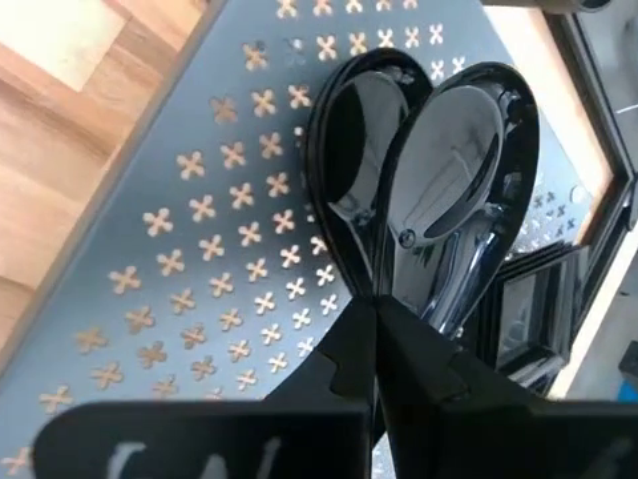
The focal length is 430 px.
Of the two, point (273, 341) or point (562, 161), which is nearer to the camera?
point (273, 341)

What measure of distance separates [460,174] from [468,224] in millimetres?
16

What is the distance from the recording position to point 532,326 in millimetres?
197

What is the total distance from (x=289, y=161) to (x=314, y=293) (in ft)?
0.144

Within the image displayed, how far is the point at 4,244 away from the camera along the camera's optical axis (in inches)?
8.18

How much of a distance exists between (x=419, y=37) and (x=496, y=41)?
0.134 ft

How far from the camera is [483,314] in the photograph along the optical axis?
17.1cm

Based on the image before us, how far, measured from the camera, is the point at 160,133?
0.103m

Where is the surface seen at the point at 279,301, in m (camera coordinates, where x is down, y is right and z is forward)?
(0.019, -0.012, 0.133)

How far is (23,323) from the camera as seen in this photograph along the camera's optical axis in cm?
10.2

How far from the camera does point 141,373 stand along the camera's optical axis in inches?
4.51

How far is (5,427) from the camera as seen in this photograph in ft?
0.329

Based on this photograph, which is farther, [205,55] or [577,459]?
[205,55]

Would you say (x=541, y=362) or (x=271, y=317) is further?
(x=541, y=362)

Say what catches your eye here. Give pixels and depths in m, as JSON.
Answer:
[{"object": "glossy black teardrop plate", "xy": [420, 180], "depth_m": 0.124}]

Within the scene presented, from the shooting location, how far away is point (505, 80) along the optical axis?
126 millimetres

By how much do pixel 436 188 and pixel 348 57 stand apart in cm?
4.6

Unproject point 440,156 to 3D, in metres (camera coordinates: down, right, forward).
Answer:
(-0.024, 0.036, 0.125)
